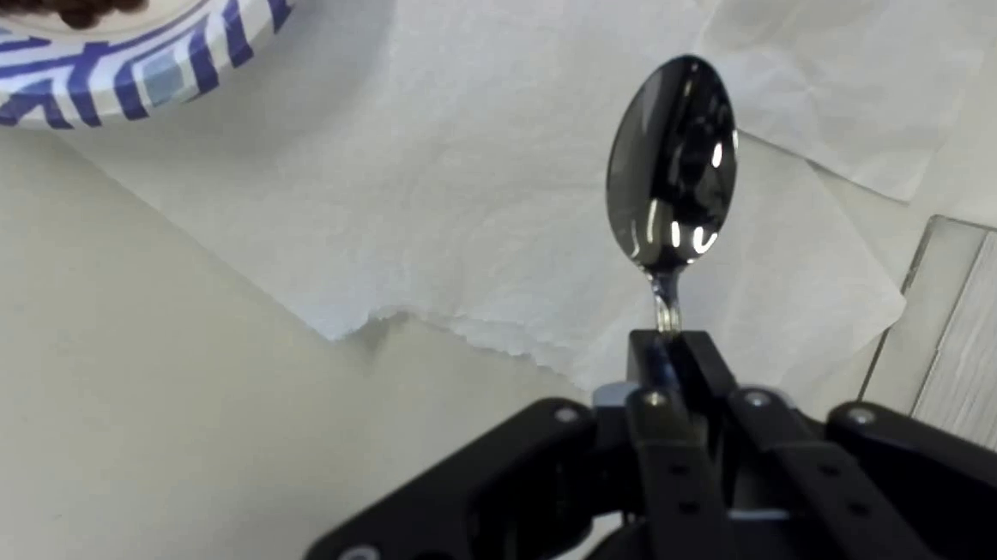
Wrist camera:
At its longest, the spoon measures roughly 6cm.
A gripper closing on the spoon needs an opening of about 3cm.
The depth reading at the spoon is 16cm.
